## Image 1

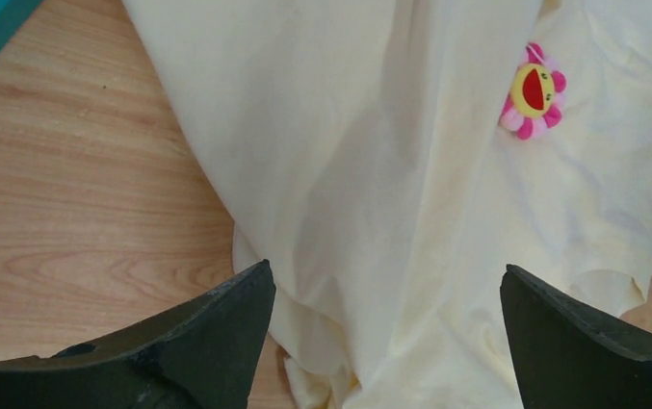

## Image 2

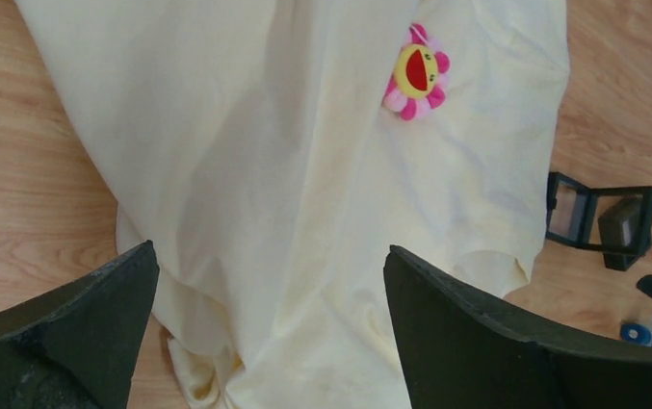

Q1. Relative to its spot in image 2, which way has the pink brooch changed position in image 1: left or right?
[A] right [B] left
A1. [A] right

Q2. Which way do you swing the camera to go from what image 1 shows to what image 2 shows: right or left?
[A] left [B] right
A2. [B] right

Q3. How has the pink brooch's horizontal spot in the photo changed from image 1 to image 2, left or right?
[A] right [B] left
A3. [B] left

